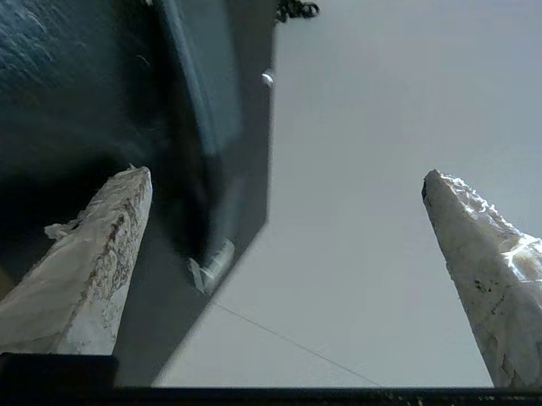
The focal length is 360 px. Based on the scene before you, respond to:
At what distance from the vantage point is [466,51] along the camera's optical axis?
1.194 ft

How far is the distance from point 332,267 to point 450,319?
136 millimetres

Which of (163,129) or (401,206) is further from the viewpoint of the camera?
(401,206)

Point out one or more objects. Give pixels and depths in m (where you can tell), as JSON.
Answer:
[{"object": "plain pale wall", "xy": [404, 112], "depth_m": 0.390}, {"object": "dark flat panel", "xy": [65, 112]}]

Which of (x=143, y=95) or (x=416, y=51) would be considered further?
(x=416, y=51)

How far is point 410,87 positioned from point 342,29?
98mm

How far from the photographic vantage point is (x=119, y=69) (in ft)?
0.34

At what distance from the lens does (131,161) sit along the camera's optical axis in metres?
0.12

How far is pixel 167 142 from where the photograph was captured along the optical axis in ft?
0.43

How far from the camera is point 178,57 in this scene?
11.5cm

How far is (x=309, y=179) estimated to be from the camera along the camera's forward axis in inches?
17.01

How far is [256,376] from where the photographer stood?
491 mm

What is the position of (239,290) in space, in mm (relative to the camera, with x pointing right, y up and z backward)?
(-43, -117, -482)

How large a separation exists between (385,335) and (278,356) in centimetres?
14.0

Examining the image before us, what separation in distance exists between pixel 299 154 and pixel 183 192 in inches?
11.67

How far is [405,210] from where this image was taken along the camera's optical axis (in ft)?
1.32

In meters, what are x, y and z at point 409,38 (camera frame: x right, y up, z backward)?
(0.142, 0.170, -0.379)

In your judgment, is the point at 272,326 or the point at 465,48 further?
the point at 272,326
